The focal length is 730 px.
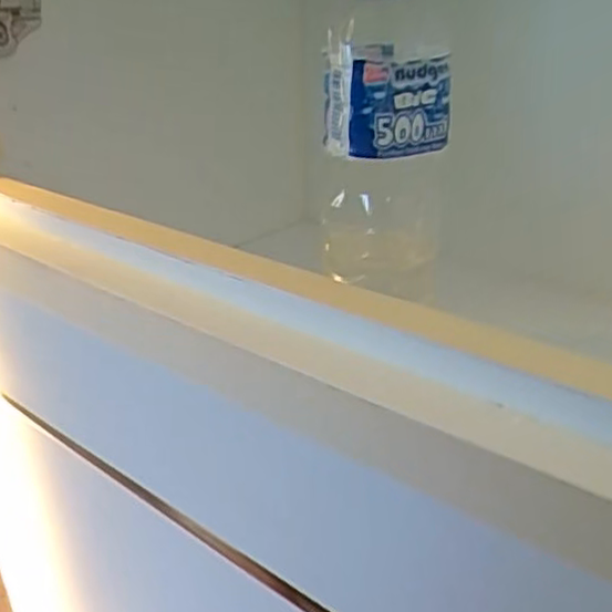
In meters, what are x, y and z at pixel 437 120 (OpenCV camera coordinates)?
(0.059, -0.083, 0.333)

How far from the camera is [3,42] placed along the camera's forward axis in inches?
16.35

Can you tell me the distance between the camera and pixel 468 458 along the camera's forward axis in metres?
0.20

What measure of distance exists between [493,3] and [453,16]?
2.4 cm

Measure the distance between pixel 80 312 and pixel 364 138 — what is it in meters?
0.15

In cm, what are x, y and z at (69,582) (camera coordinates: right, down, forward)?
(-20.6, 24.1, 62.2)

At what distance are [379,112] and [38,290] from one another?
175mm

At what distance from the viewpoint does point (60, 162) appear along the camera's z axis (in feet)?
1.94

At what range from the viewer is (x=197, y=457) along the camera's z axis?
0.41 metres

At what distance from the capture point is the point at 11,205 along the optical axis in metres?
0.38

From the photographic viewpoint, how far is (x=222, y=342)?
258 mm

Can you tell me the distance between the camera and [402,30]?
1.149 feet

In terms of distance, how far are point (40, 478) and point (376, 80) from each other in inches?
17.55

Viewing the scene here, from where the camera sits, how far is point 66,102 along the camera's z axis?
0.51 meters

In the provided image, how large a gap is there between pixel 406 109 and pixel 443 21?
0.07 m

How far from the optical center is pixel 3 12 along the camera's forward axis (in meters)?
0.41

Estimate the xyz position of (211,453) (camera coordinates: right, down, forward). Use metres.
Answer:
(-0.052, 0.082, 0.403)
